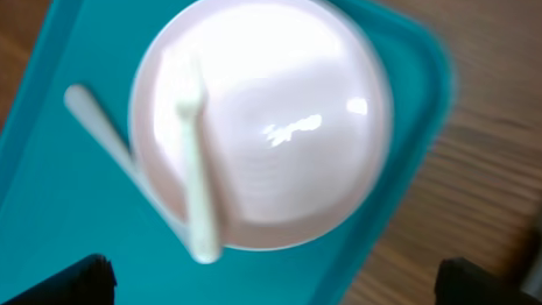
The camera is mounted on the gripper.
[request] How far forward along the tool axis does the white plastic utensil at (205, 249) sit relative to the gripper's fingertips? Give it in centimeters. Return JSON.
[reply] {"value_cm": 13.9}
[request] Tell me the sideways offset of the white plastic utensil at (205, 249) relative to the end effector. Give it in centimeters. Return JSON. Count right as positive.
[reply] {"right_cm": -5.0}
